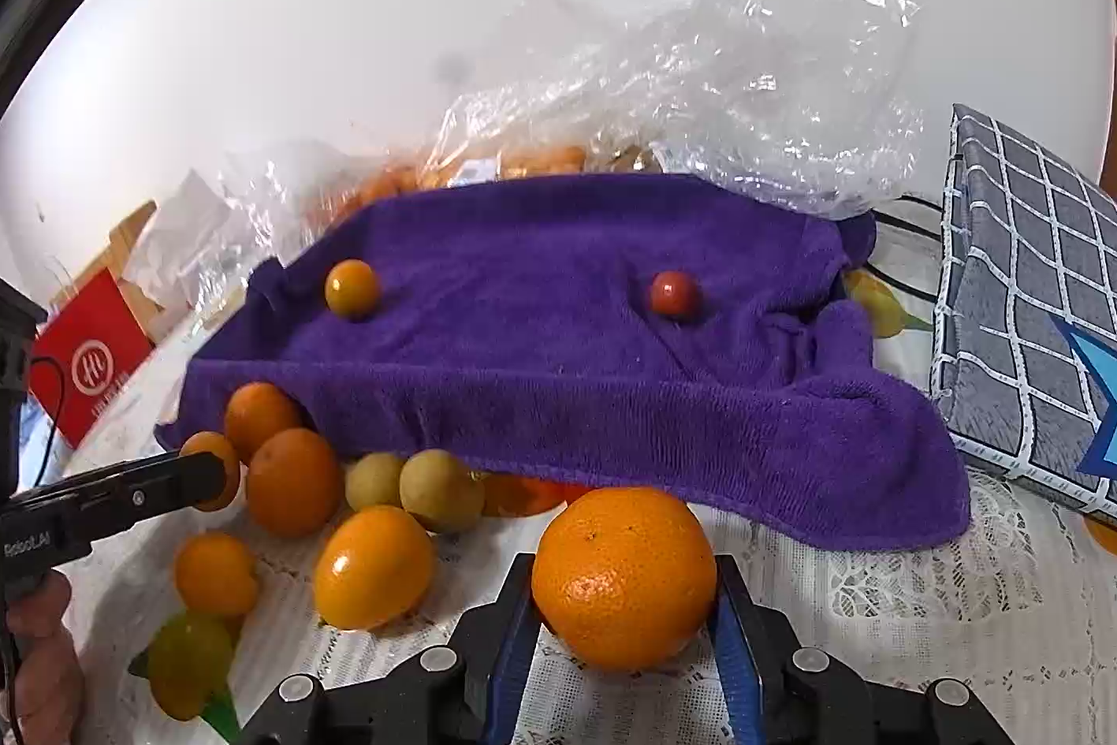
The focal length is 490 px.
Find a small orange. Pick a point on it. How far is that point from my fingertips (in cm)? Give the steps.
Where the fingertips would meet: pixel (628, 576), depth ≈ 12.9 cm
Small orange: pixel (625, 563), depth ≈ 9.5 cm
Forward = object depth − fingertip depth = 9.5 − 12.9 = -3.4 cm
Right of the fingertips ≈ -0.1 cm
Down from the fingertips ≈ -1.2 cm
Distance = √(forward² + right² + down²) = √((-3.4)² + (-0.1)² + (-1.2)²) = 3.6 cm
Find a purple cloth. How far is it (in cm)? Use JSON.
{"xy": [511, 346], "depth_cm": 21.0}
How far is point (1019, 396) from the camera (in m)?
0.139
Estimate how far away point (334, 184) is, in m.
0.353
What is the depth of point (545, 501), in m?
0.159
